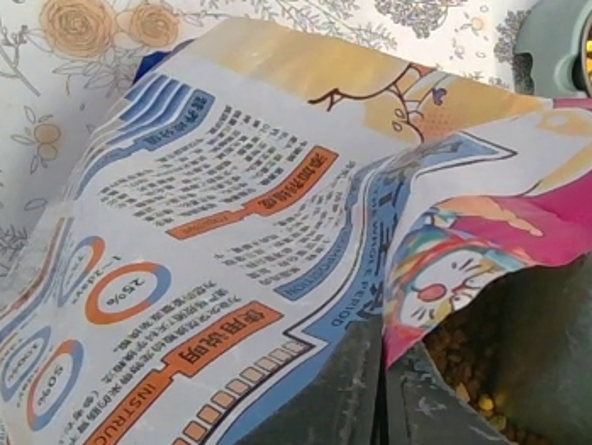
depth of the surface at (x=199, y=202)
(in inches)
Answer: 9
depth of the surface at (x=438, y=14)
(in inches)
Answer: 20
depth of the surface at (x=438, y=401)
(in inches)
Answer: 4
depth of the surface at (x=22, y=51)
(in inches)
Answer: 16
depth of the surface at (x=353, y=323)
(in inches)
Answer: 6
